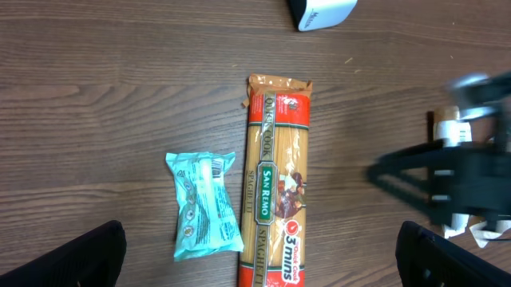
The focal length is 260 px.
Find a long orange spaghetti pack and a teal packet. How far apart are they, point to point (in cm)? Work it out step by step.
Long orange spaghetti pack: at (272, 258), depth ~ 31.2 cm
Teal packet: at (208, 229), depth ~ 30.5 cm
Difference in the image plane ~ 8.4 cm
Depth difference = 31.2 - 30.5 = 0.7 cm
Total distance = sqrt(difference in the image plane**2 + depth difference**2) = sqrt(8.4**2 + 0.7**2) = 8.4 cm
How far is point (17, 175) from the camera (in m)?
0.291
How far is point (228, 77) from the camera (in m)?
0.370
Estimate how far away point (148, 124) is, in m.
0.334
